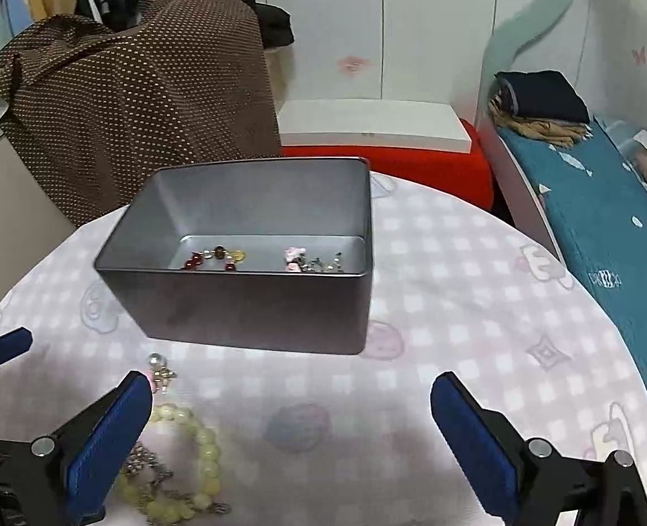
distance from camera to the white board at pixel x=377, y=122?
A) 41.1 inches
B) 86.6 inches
A) 41.1 inches
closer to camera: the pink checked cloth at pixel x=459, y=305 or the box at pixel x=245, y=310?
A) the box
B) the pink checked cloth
A) the box
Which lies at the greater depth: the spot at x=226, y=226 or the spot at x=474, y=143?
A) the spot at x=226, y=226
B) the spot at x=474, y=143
B) the spot at x=474, y=143
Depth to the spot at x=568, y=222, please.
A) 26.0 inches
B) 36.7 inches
A) 26.0 inches
